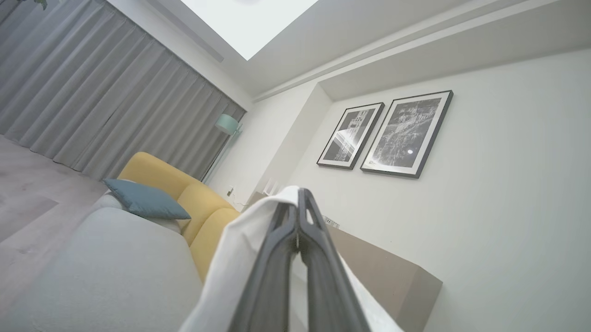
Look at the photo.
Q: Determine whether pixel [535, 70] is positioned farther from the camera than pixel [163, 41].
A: no
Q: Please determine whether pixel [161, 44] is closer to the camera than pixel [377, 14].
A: no
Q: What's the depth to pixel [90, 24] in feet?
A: roughly 8.8 ft
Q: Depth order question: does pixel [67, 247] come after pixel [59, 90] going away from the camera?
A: no
